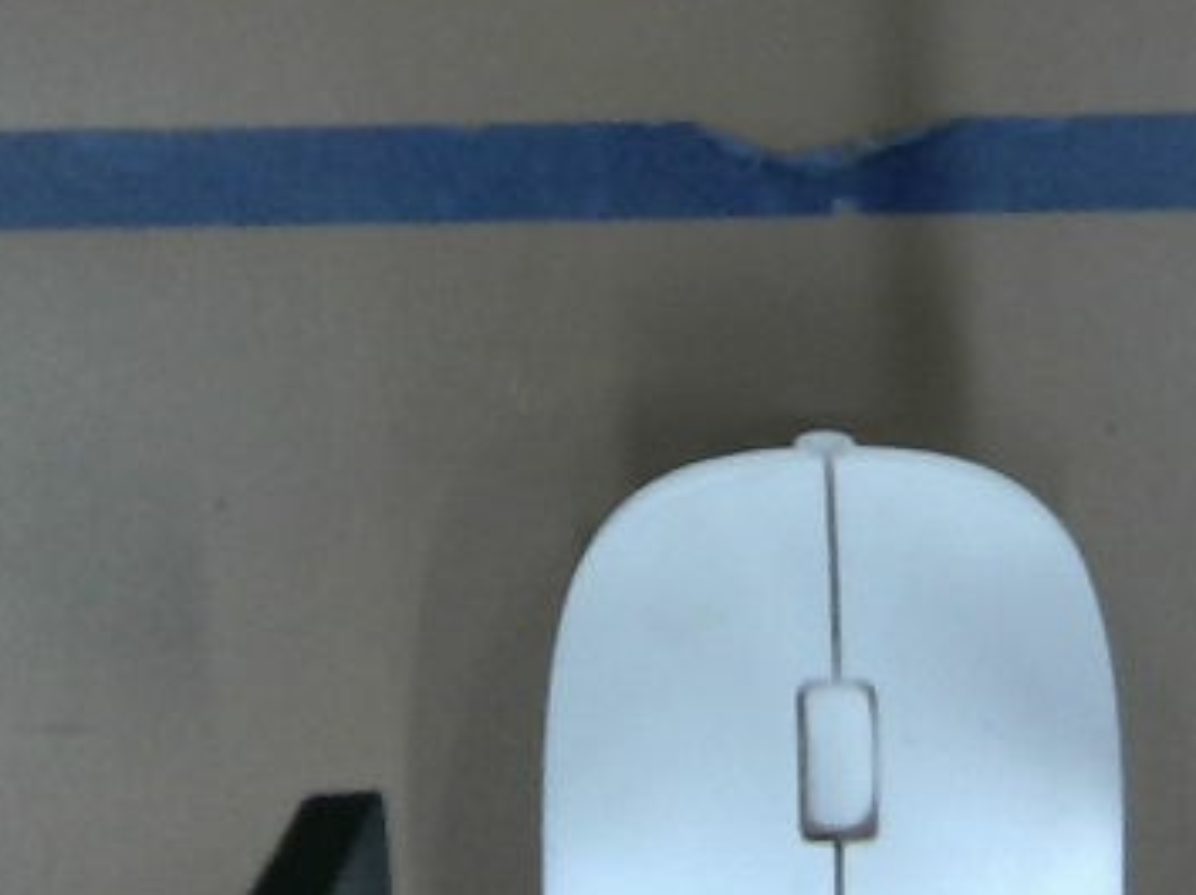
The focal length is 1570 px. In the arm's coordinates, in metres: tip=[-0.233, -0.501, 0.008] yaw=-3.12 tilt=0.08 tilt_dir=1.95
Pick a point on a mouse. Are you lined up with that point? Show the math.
Mouse: pixel (836, 791)
Going straight down, the gripper lands at: (855, 818)
Offset right in the image ~ -0.003 m
Offset up in the image ~ 0.009 m
Image right, in the arm's axes = (cos(yaw), sin(yaw)) = (cos(-3.12), sin(-3.12)) = (-1.000, -0.022)
Image up, in the arm's axes = (-sin(yaw), cos(yaw)) = (0.022, -1.000)
Move = offset right * image right + offset up * image up = -0.003 * (-1.000, -0.022) + 0.009 * (0.022, -1.000) = (0.003, -0.009) m
New position = tip + move = (-0.233, -0.501) + (0.003, -0.009) = (-0.230, -0.510) m
Distance to move = sqrt(0.003**2 + (-0.009)**2) = 0.009 m
Lined up (within 0.02 m)? 0.009 < 0.02, so yes
